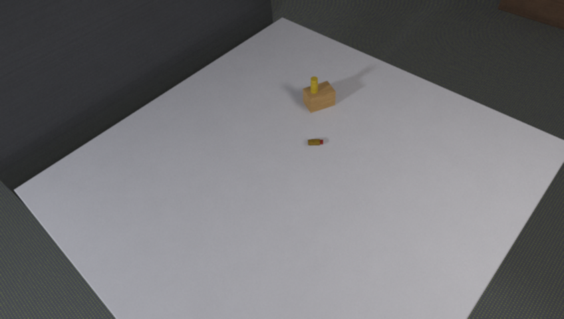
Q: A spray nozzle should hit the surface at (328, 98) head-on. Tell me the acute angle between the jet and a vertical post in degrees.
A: Roughly 90 degrees.
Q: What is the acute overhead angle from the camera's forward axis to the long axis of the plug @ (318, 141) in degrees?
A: Roughly 85 degrees.
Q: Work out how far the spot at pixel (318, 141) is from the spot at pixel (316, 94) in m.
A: Roughly 0.14 m.
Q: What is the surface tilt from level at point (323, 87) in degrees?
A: Roughly 0 degrees.
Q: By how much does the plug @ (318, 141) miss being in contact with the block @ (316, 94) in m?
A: Roughly 0.10 m.
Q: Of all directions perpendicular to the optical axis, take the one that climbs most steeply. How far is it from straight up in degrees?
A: Roughly 50 degrees.
